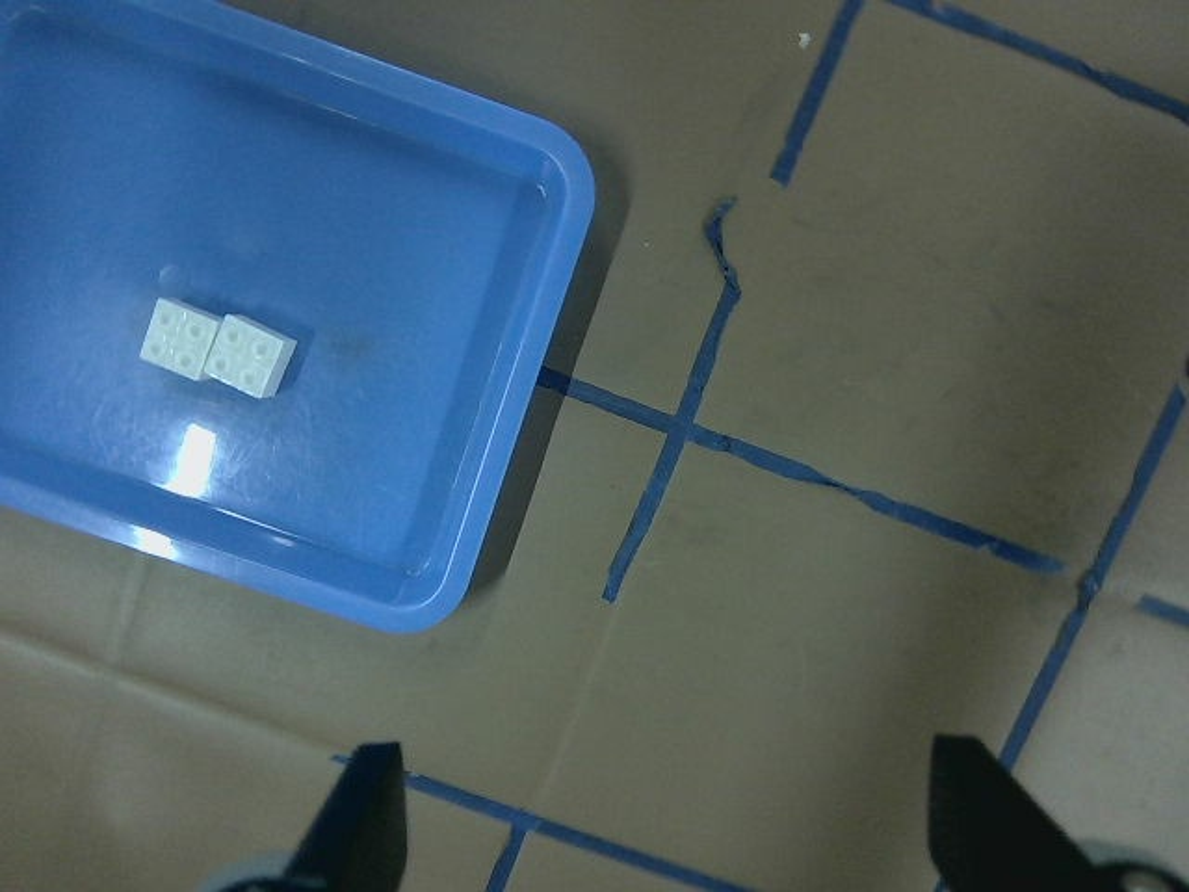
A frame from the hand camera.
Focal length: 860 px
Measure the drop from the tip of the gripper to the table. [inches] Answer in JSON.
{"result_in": 11.8}

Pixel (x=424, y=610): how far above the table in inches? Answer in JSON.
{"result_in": 1.2}

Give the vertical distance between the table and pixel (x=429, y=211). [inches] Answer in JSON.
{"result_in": 0.0}

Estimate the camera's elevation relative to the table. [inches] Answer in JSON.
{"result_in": 17.7}

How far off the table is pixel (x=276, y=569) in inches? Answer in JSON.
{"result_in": 1.0}

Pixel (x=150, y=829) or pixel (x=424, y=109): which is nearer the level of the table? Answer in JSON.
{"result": "pixel (x=150, y=829)"}

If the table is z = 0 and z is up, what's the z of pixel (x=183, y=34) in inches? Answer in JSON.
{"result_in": 0.7}

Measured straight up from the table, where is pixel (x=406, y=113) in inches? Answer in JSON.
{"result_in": 0.6}

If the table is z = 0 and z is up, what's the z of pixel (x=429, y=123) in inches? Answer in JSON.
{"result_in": 0.6}

